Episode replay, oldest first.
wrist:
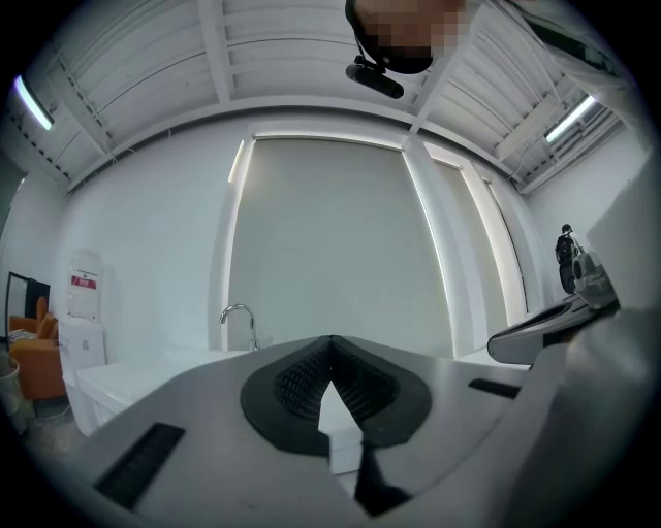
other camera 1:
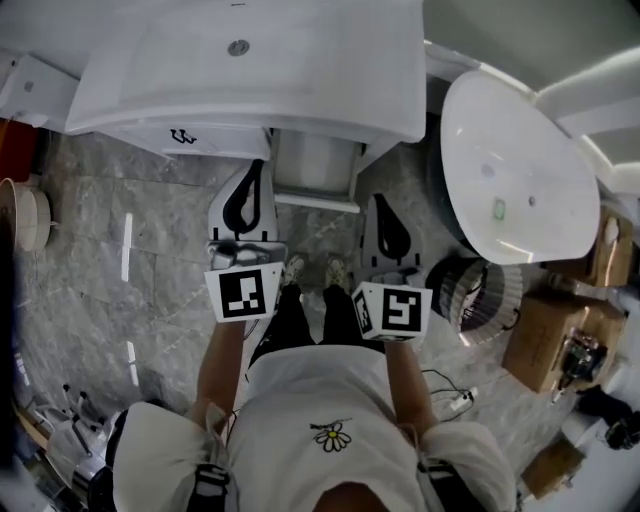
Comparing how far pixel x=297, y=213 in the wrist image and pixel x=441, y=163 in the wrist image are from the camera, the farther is pixel x=441, y=163 in the wrist image.
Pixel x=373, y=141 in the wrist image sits 125.8 centimetres from the camera.
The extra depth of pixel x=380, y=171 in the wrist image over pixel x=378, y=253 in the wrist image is 20.7 centimetres.
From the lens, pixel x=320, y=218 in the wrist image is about 98.9 centimetres away.
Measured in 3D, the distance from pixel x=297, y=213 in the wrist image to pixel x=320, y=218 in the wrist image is 15.5 centimetres.
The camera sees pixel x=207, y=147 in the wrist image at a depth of 85.7 centimetres.
